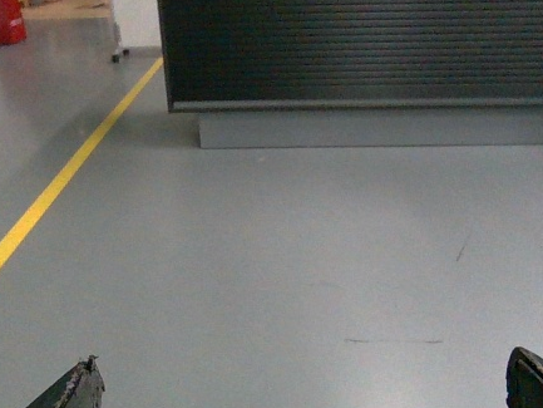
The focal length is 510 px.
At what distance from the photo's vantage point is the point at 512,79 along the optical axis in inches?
68.14

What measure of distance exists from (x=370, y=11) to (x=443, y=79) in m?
0.333

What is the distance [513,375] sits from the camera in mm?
97

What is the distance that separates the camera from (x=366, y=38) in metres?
1.668

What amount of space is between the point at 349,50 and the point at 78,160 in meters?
0.993

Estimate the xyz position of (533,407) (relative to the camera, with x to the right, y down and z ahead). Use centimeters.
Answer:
(4.7, 3.7, 8.8)

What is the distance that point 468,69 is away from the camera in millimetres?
1714

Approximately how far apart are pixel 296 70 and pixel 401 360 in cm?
108.5

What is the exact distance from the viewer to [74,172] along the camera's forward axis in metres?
1.677

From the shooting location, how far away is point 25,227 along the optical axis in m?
1.329

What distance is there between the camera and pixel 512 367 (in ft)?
0.314

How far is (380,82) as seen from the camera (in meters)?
1.726

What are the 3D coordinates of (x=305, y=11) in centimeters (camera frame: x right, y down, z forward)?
(10.4, -59.8, 163.3)

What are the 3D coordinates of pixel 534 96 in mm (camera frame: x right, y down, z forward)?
(887, -362, 1754)

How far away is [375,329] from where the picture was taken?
99.1cm
